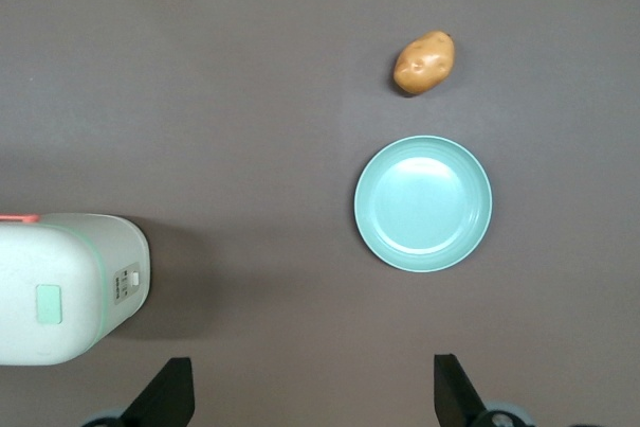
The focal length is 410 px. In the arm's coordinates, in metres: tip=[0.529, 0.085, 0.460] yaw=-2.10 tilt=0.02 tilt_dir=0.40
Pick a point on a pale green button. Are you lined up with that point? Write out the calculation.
Pale green button: pixel (48, 292)
Where the gripper would land: (344, 211)
Gap right in the image ≈ -0.323 m
Gap up in the image ≈ -0.060 m
Image right, in the arm's axes = (cos(yaw), sin(yaw)) = (cos(-2.10), sin(-2.10)) = (-0.505, -0.863)
Image up, in the arm's axes = (-sin(yaw), cos(yaw)) = (0.863, -0.505)
Move = gap right · image right + gap up · image up = -0.323 · (-0.505, -0.863) + (-0.060) · (0.863, -0.505) = (0.111, 0.309) m
Goal = tip + move = (0.529, 0.085) + (0.111, 0.309) = (0.640, 0.394) m
Distance to move = √(0.111² + 0.309²) = 0.328 m
Lined up (within 0.02 m)? 0.328 ≥ 0.02, so no
